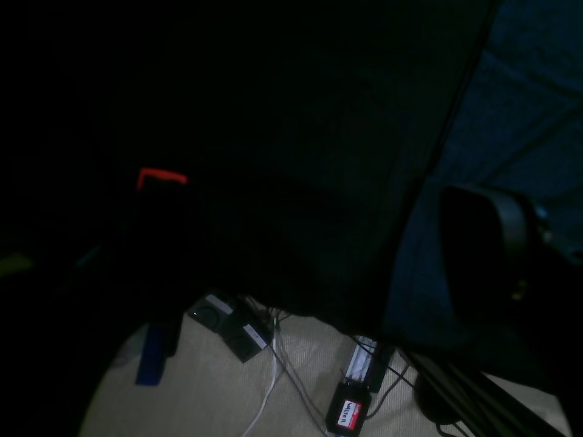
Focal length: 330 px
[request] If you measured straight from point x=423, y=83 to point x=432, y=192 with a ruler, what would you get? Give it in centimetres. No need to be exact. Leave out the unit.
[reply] 8
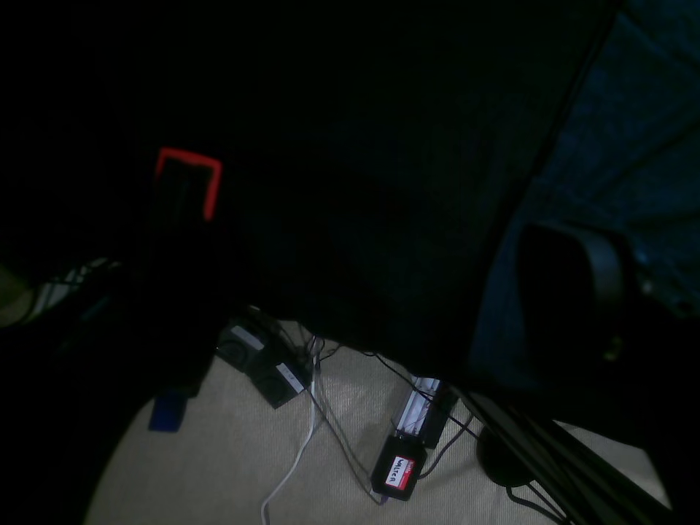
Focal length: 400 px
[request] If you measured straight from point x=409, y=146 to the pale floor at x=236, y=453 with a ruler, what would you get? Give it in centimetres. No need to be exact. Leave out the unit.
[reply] 97
